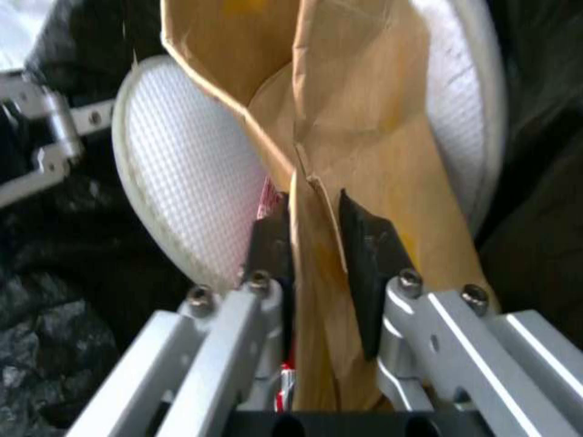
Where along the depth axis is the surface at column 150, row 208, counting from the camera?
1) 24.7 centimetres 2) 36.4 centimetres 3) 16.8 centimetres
3

